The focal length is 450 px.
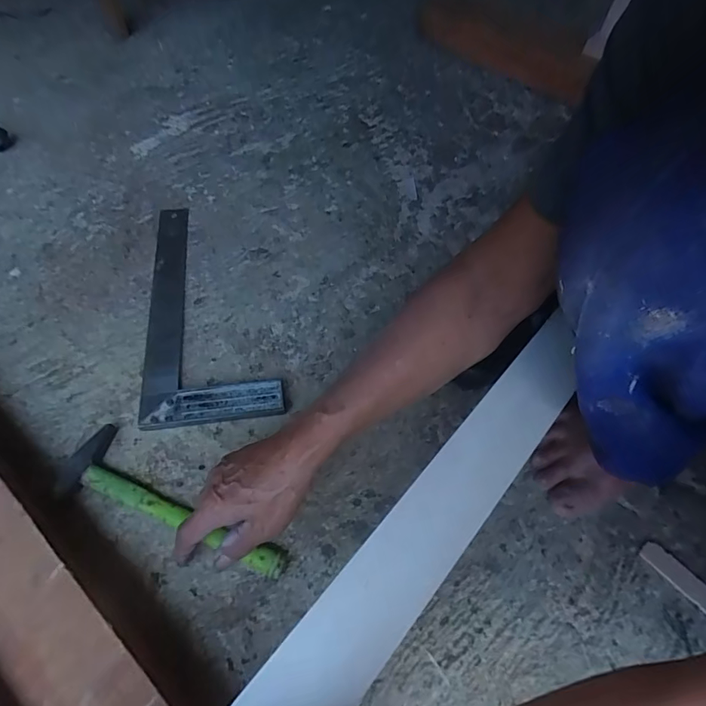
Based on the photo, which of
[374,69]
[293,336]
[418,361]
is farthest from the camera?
[374,69]

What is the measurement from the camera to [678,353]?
0.221 metres

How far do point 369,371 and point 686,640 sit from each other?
38.9 centimetres

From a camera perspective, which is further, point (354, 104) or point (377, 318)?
point (354, 104)

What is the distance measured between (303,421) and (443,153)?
2.005 feet

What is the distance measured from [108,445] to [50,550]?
12.5 centimetres

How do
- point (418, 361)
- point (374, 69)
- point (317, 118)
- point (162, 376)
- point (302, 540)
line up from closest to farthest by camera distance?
point (418, 361) < point (302, 540) < point (162, 376) < point (317, 118) < point (374, 69)

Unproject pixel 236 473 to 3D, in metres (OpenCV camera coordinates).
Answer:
(-0.101, 0.105, 0.391)

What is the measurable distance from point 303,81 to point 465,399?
2.341 feet

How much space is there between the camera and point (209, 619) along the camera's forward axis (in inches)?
15.88

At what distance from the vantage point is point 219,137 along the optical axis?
2.521 feet

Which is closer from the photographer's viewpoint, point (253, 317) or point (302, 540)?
point (302, 540)

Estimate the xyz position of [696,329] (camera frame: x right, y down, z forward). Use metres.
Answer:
(0.155, -0.011, 0.204)

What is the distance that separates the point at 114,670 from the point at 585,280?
0.410 metres

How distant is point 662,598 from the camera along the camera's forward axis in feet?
1.425

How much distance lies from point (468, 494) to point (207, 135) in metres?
0.718

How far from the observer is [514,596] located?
1.413 feet

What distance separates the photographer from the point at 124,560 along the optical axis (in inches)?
16.77

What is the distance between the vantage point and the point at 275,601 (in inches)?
16.33

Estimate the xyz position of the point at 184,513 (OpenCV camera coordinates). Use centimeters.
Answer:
(-16.4, 15.5, 43.7)

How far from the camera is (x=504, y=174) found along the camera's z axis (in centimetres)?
77.7

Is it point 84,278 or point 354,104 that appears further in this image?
point 354,104

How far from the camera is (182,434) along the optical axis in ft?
1.614
